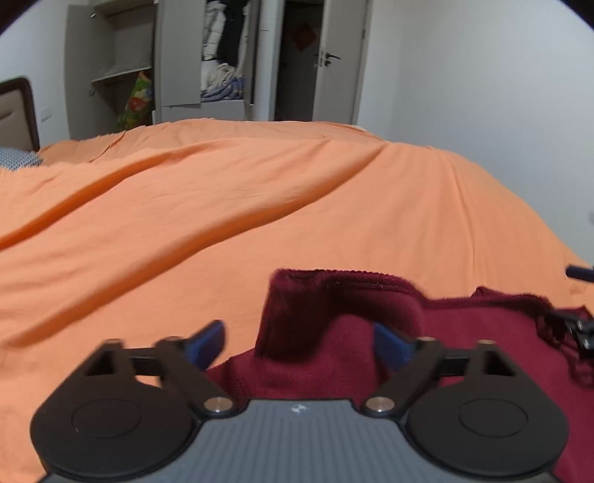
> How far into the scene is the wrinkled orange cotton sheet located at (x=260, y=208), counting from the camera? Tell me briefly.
Roughly 12in.
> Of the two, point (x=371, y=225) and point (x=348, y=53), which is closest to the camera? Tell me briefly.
Point (x=371, y=225), by the look of it.
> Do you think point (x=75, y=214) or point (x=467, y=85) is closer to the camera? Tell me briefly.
Should be point (x=75, y=214).
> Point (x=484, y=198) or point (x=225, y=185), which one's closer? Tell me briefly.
Point (x=225, y=185) is closest.
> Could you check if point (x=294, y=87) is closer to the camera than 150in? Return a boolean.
true
